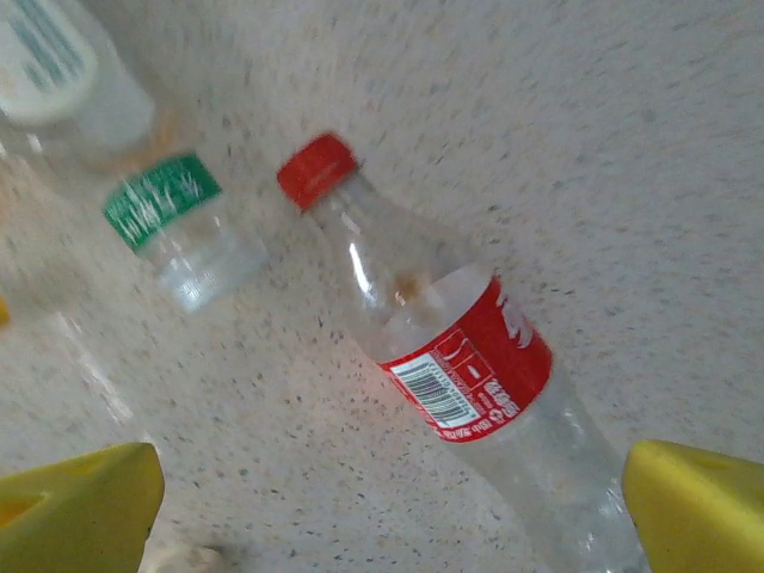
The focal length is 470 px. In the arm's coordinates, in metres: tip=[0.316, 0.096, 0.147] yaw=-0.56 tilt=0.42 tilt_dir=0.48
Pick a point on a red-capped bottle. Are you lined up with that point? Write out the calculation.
Red-capped bottle: pixel (442, 359)
Going straight down, the gripper lands at: (328, 338)
Error right in the image: about 0.036 m
Error up in the image: about 0.001 m
Image right, in the arm's axes = (cos(yaw), sin(yaw)) = (cos(-0.56), sin(-0.56)) = (0.847, -0.531)
Image up, in the arm's axes = (-sin(yaw), cos(yaw)) = (0.531, 0.847)
Move = error right * image right + error up * image up = 0.036 * (0.847, -0.531) + 0.001 * (0.531, 0.847) = (0.031, -0.018) m
Target = tip + move = (0.316, 0.096) + (0.031, -0.018) = (0.347, 0.078) m
Distance to move = sqrt(0.031^2 + (-0.018)^2) = 0.036 m
Lined up (within 0.02 m)? 0.036 >= 0.02, so no
